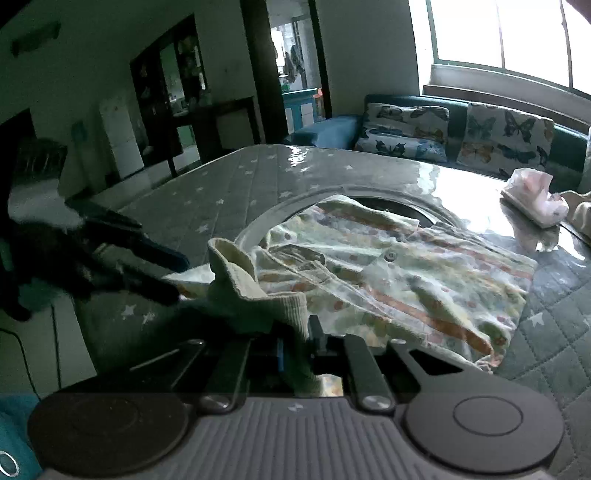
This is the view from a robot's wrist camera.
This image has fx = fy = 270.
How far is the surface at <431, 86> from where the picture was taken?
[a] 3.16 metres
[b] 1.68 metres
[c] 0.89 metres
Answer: b
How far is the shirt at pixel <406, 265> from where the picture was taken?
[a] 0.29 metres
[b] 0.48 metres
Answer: a
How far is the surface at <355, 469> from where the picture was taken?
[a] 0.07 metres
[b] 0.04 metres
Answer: b
